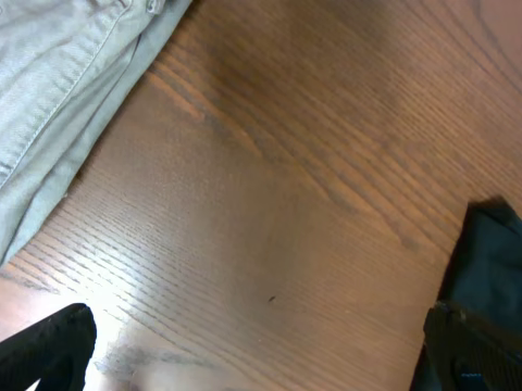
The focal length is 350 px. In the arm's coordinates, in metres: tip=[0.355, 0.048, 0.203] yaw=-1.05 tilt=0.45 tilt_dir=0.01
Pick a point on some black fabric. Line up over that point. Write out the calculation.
Black fabric: at (509, 280)
Going straight down, the gripper lands at: (203, 218)
Error right in the image ≈ 0.322 m
Error up in the image ≈ -0.073 m
Image right, in the arm's axes = (cos(yaw), sin(yaw)) = (cos(-1.05), sin(-1.05)) = (0.498, -0.867)
Image up, in the arm's axes = (-sin(yaw), cos(yaw)) = (0.867, 0.498)
Move = error right × image right + error up × image up = 0.322 × (0.498, -0.867) + (-0.073) × (0.867, 0.498) = (0.097, -0.316) m
Target = tip + move = (0.355, 0.048) + (0.097, -0.316) = (0.452, -0.268) m
Length of the move = √(0.097² + (-0.316)²) = 0.331 m
Lined up to begin with (within 0.02 m)? 0.331 ≥ 0.02, so no
